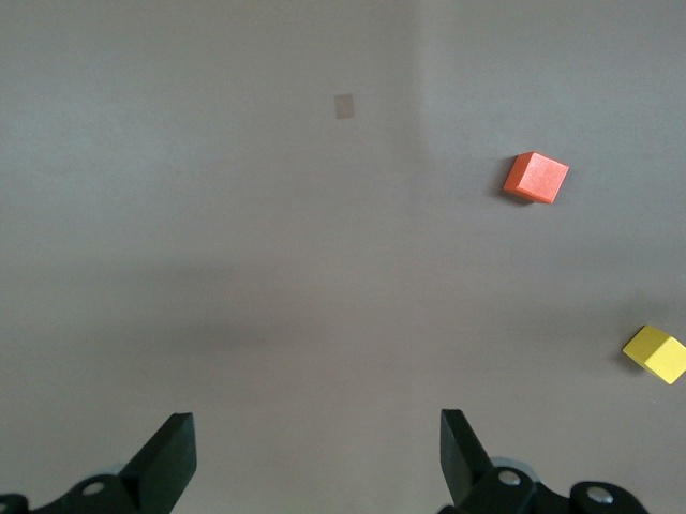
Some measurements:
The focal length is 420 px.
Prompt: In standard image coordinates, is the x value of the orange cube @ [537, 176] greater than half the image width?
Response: Yes.

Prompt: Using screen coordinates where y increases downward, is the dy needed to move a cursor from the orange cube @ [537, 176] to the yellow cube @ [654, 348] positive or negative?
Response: Positive.

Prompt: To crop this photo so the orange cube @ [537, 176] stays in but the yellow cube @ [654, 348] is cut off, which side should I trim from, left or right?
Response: Right.

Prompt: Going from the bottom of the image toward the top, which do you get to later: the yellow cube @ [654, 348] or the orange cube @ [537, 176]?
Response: The orange cube.

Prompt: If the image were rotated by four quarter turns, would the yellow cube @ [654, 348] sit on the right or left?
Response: Right.

